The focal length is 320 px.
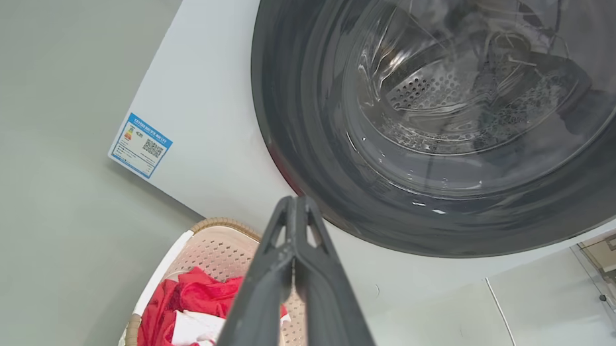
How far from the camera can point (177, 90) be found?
0.410 meters

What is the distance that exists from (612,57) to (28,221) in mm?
726

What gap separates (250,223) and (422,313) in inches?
26.48

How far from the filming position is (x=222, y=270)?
50.5 centimetres

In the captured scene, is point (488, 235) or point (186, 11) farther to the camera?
point (488, 235)

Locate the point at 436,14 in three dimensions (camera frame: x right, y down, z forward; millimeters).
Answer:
(135, -167, 355)

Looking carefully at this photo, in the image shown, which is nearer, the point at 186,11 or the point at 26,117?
the point at 186,11

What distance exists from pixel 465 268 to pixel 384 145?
277 mm

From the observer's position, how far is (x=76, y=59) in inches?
24.25

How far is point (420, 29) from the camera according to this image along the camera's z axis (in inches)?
14.45

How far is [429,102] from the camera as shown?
419mm

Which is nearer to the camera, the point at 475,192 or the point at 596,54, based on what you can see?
the point at 596,54

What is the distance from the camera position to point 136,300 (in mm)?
454

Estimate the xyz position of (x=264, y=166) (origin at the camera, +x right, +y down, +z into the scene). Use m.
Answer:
(-0.062, -0.009, 0.464)

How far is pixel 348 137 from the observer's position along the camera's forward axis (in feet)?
1.370

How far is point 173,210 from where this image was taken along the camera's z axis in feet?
1.904

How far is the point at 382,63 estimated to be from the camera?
38.9 cm

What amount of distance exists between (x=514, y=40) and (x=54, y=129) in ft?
2.169

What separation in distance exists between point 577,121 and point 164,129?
1.722 ft

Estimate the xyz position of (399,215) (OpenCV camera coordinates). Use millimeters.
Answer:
(131, 62, 471)

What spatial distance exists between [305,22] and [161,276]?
1.055ft
